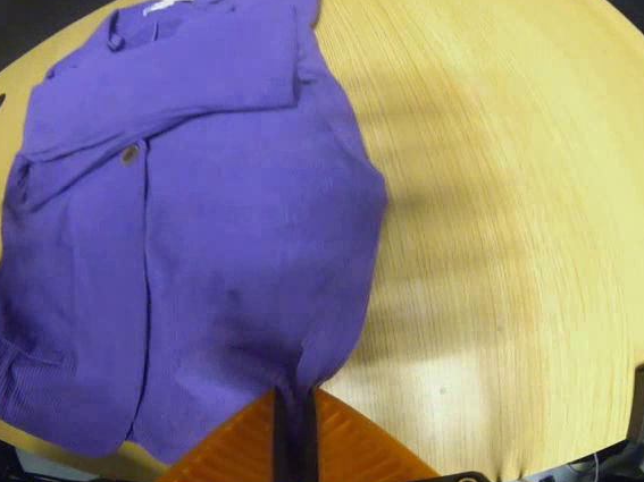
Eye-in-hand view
depth of the spot at x=5, y=262: 10.5 inches
depth of the spot at x=370, y=251: 9.0 inches
d(the spot at x=168, y=445, the spot at x=457, y=166): 12.2 inches
the spot at x=474, y=128 depth: 9.6 inches
